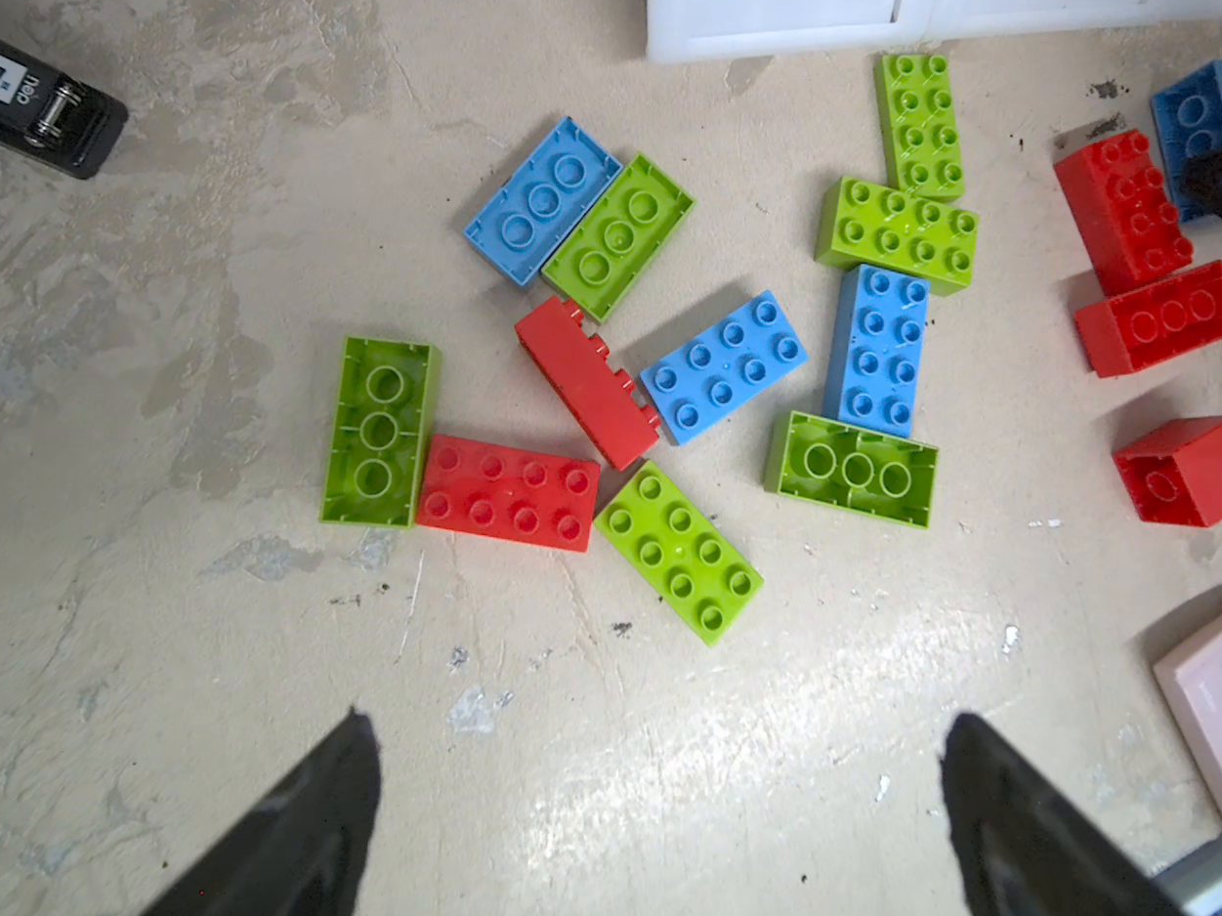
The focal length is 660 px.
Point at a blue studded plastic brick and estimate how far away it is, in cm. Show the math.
Location: (744, 353)
Edge pixels: (700, 335), (745, 403)
Span in pixels = sqrt((745 - 700)**2 + (403 - 335)**2) = 82 px
Real span ~ 3.1 cm
Depth = focal length * real span / span in pixels = 660 * 3.1 / 82 = 25.0 cm
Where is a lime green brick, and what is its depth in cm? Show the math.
Location: (660, 531)
Edge pixels: (621, 491), (738, 615)
Span in pixels = sqrt((738 - 621)**2 + (615 - 491)**2) = 170 px
Real span ~ 6.3 cm
Depth = focal length * real span / span in pixels = 660 * 6.3 / 170 = 24.5 cm
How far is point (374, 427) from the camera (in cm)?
24.4
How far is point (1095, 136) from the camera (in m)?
0.321
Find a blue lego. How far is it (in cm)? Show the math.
Location: (882, 300)
Edge pixels: (866, 427), (890, 271)
Span in pixels = sqrt((890 - 866)**2 + (427 - 271)**2) = 158 px
Real span ~ 6.2 cm
Depth = focal length * real span / span in pixels = 660 * 6.2 / 158 = 25.9 cm
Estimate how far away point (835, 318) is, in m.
0.292
